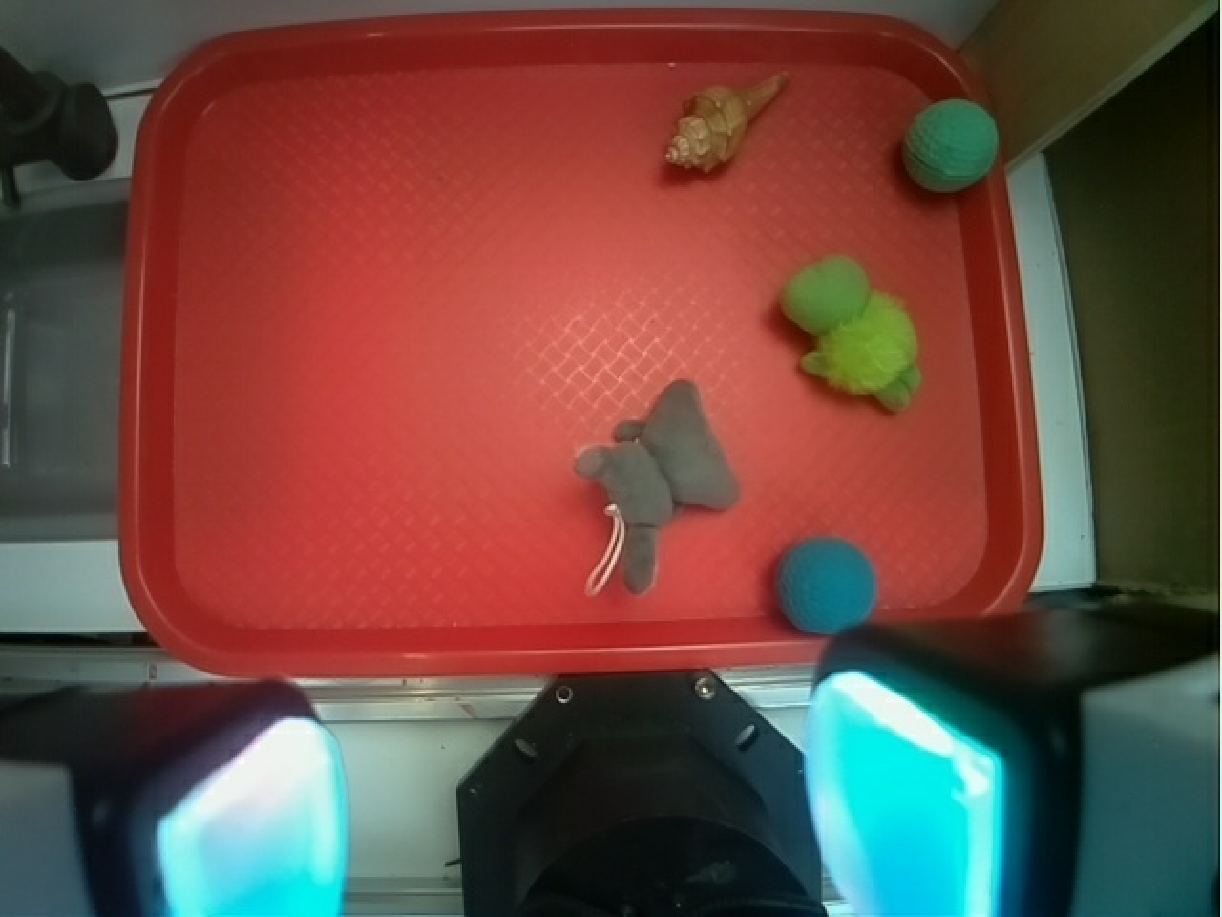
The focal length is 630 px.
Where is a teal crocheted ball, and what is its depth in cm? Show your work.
Pixel: (949, 146)
Opposite edges: (937, 104), (964, 188)
Size in the image = √((964 - 937)² + (188 - 104)²) = 88 px
True size ≈ 3.9 cm
Depth = focal length · true size / size in the image = 630 · 3.9 / 88 = 27.9 cm
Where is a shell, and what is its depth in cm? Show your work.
Pixel: (720, 125)
Opposite edges: (694, 97), (745, 133)
Size in the image = √((745 - 694)² + (133 - 97)²) = 62 px
True size ≈ 2.8 cm
Depth = focal length · true size / size in the image = 630 · 2.8 / 62 = 28.5 cm
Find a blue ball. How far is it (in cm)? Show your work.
Pixel: (825, 583)
Opposite edges: (778, 586), (877, 586)
Size in the image = 877 - 778 = 99 px
True size ≈ 4.2 cm
Depth = focal length · true size / size in the image = 630 · 4.2 / 99 = 26.7 cm
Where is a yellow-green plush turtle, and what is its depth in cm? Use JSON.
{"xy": [854, 331], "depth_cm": 26.4}
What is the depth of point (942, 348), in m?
0.290
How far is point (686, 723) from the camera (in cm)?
27.1
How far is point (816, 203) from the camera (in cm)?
29.3
